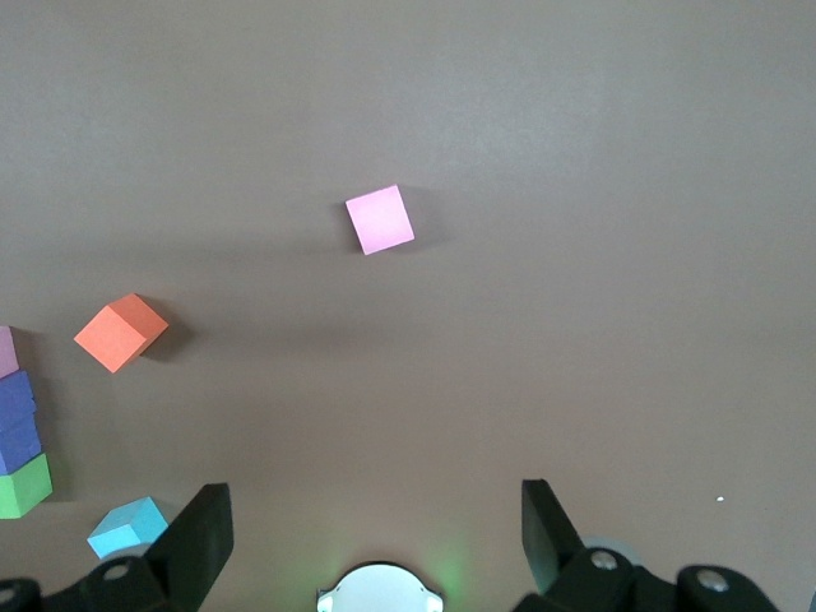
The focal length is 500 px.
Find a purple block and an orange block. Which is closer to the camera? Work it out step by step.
Purple block: pixel (21, 446), depth ≈ 63.9 cm
Orange block: pixel (125, 325), depth ≈ 57.4 cm
Depths: 57.4 < 63.9
Closer to the camera: orange block
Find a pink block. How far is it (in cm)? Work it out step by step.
Pixel: (378, 213)
Edges: (371, 192), (389, 247)
Size in pixels = sqrt((389 - 371)^2 + (247 - 192)^2) = 58 px
Actual size ≈ 6.2 cm
Distance = focal length * actual size / size in pixels = 500 * 6.2 / 58 = 53.4 cm
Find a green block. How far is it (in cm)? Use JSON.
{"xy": [23, 487], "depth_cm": 64.1}
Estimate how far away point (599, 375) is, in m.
0.66
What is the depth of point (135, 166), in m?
0.58
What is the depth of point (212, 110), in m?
0.57
